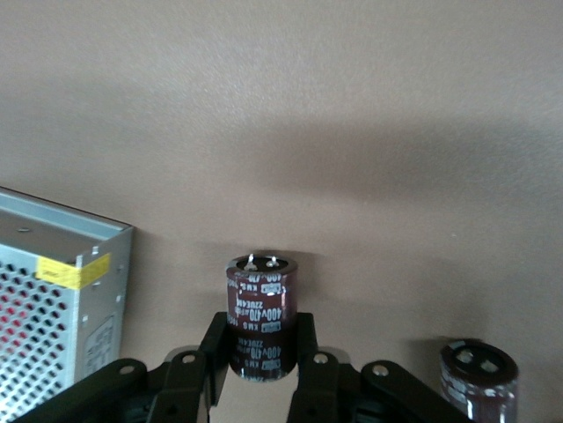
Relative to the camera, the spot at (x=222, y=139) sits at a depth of 6.1 inches.
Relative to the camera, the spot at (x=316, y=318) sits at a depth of 6.7 inches.
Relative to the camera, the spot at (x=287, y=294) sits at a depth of 5.6 inches.
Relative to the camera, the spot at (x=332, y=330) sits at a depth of 6.7 inches.
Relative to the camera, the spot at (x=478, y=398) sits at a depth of 5.5 inches.
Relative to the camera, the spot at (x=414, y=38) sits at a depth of 5.2 inches.
